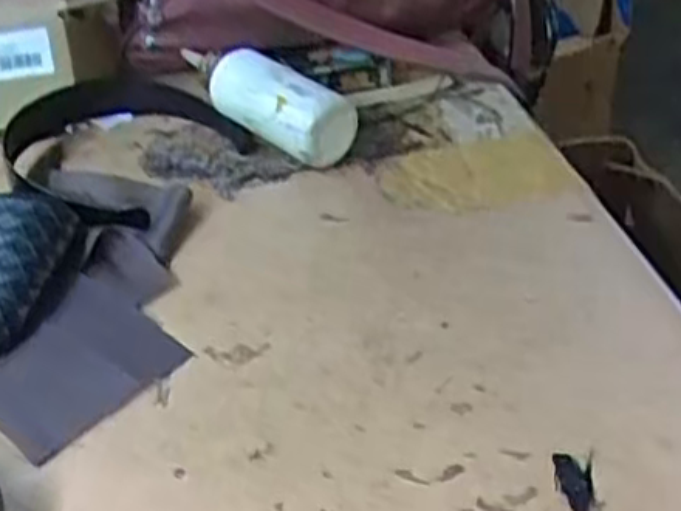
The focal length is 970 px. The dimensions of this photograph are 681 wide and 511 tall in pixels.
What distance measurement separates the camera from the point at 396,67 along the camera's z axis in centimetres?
62.9

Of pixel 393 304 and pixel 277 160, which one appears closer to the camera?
pixel 393 304

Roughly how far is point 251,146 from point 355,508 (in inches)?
10.78

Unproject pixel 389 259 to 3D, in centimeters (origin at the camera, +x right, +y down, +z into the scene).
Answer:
(2.5, 0.2, 51.0)

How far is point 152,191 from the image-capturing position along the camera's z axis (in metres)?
0.546

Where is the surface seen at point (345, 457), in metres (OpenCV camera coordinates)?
(0.002, 0.085, 0.409)

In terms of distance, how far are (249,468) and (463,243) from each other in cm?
17.5

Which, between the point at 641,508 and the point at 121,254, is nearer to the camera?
the point at 641,508

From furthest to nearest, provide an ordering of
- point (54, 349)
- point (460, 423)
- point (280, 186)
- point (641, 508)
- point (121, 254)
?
1. point (280, 186)
2. point (121, 254)
3. point (54, 349)
4. point (460, 423)
5. point (641, 508)

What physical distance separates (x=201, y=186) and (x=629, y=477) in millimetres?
294

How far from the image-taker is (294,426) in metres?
0.424

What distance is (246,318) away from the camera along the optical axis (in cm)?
47.9

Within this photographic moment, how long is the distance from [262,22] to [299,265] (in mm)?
185

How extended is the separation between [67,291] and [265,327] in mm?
107

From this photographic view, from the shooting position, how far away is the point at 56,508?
15.46 inches

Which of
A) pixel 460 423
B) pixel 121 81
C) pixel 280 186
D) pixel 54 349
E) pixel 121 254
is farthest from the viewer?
pixel 121 81

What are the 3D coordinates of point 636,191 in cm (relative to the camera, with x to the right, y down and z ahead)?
(37.5, -8.1, 124.7)

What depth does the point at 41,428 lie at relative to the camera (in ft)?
1.393

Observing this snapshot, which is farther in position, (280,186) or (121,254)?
(280,186)

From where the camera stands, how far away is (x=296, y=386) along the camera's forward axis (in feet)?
1.455

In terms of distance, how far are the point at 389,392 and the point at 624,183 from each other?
906 mm

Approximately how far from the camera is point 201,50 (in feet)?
2.048

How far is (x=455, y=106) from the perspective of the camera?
2.025 feet
